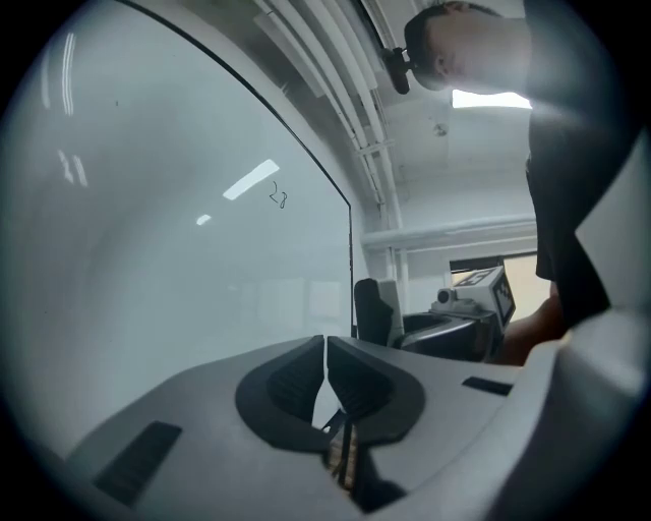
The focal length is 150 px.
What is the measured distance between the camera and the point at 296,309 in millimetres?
346

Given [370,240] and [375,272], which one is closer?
[370,240]

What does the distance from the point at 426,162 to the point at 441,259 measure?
5.360 feet

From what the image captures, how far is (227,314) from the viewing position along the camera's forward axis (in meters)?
0.204

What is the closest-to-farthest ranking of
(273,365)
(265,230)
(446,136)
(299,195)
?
(273,365) → (265,230) → (299,195) → (446,136)

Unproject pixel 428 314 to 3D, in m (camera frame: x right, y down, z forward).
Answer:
(0.149, 0.079, 0.191)

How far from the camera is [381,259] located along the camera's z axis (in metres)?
2.342

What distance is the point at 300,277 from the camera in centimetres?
37.2

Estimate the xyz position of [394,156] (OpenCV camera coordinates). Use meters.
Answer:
(1.073, -1.642, 2.028)

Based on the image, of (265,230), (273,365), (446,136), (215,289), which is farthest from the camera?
(446,136)

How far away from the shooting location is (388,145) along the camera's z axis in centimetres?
134.4

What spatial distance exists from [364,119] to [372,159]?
0.464m

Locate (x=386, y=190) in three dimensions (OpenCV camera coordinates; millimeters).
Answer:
(952, -1104, 2220)

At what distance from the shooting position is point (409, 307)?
6.039 feet

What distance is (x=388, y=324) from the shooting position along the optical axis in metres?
0.126

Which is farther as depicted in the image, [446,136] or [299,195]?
[446,136]

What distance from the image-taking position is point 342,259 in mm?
611

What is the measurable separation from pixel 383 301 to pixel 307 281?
0.283m

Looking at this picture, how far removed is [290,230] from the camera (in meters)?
0.357

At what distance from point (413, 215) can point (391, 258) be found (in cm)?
77.5

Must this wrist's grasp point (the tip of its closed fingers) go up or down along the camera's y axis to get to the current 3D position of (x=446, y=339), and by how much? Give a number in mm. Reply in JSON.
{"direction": "down", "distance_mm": 20}

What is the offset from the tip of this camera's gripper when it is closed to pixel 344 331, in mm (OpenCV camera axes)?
(64, 224, 455)

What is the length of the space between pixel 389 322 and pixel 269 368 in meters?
0.105

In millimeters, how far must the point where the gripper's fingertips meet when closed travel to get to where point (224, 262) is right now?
200

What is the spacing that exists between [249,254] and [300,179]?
283 millimetres

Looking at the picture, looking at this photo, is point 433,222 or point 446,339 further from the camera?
point 433,222

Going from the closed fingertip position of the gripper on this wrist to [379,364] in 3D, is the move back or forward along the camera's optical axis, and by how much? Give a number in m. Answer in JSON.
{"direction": "back", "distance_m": 0.042}
